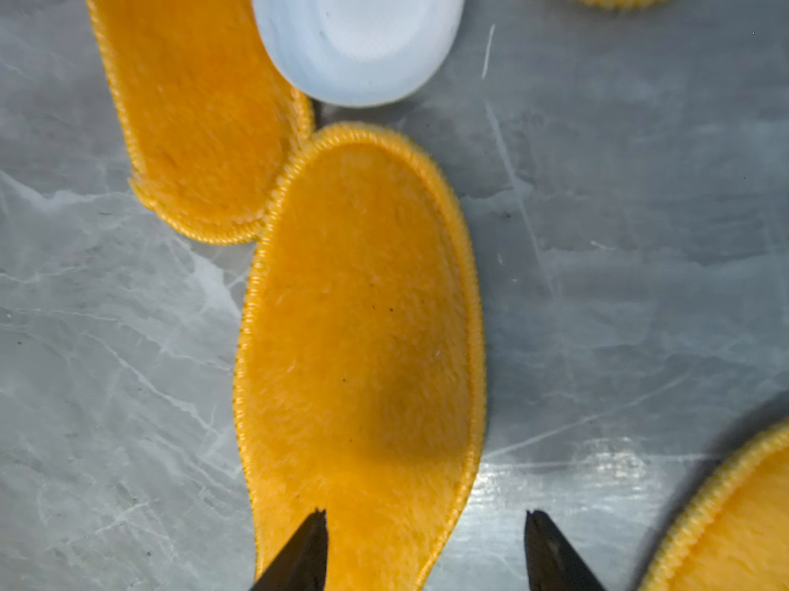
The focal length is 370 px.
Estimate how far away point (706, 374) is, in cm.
10.4
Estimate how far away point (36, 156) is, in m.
0.130
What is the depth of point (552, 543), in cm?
8.0
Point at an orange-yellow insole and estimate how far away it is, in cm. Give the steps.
Position in the image: (359, 402)
Opposite edges: (235, 392), (484, 392)
Size in the image = 484 − 235 = 249 px
Real size ≈ 8.2 cm
Distance = focal length × real size ÷ size in the image = 370 × 8.2 ÷ 249 = 12.2 cm
